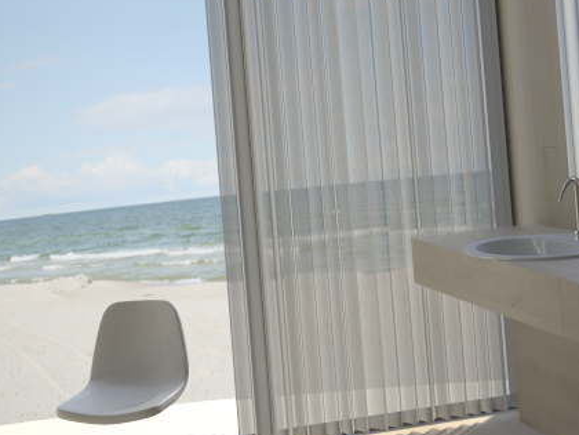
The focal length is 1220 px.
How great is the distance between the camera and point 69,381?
589 inches

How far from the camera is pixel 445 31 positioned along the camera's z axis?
4.85 metres

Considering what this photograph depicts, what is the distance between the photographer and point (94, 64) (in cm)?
1466

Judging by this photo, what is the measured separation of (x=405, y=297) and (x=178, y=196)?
10240 mm

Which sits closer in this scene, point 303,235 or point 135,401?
point 135,401

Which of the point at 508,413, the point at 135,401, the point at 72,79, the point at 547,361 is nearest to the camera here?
the point at 135,401

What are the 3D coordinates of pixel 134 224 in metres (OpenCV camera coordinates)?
(-1.89, 0.08, 14.90)

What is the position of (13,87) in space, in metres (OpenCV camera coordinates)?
(-3.31, -1.55, 14.51)

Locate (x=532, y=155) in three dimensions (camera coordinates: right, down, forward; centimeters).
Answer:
(97, -25, 488)

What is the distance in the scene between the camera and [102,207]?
1484 cm

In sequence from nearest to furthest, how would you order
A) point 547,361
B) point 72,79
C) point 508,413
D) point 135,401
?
point 135,401, point 547,361, point 508,413, point 72,79

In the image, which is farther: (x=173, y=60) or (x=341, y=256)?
(x=173, y=60)

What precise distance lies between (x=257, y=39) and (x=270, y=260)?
2.78 ft

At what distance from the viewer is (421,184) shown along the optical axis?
4915mm

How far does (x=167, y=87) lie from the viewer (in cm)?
1480

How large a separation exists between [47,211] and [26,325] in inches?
53.8

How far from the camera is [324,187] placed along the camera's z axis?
4.80 metres

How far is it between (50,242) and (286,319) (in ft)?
33.9

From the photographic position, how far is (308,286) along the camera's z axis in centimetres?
478

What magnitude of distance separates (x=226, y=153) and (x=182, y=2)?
10392mm

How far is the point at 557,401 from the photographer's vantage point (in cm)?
463

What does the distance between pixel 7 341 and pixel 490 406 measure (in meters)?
10.6

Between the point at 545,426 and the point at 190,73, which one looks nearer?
the point at 545,426
